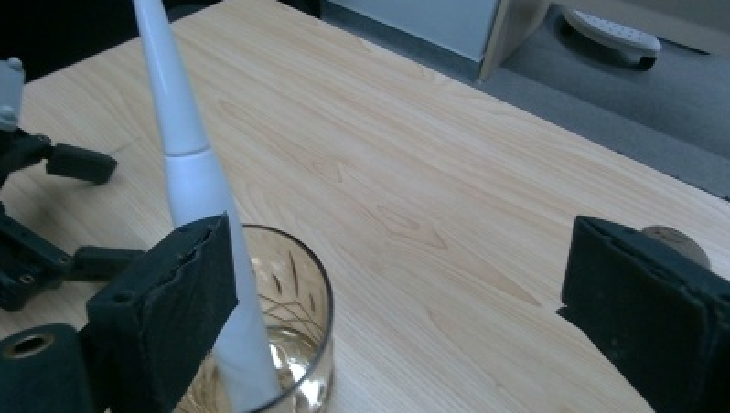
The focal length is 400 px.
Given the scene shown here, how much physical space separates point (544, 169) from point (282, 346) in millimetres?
257

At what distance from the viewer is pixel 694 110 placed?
1.368m

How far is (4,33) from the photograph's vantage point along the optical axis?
1144 mm

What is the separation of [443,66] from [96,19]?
1.203 m

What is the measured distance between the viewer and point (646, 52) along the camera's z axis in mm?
1444

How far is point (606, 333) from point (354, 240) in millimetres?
216

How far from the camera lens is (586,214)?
313 mm

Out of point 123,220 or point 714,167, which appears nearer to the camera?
point 123,220

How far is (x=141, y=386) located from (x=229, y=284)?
32 millimetres

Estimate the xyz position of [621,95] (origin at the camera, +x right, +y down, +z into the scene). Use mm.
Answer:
(912, -394, 1406)

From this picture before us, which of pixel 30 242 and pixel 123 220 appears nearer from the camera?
pixel 30 242

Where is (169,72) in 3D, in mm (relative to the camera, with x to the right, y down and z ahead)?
(-62, -43, 126)

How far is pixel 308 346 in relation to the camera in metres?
0.236

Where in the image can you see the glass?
(295, 353)

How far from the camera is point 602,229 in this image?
8.1 cm

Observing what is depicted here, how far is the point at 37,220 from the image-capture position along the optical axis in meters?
0.289

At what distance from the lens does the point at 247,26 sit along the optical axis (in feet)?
1.541

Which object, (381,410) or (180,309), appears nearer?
(180,309)
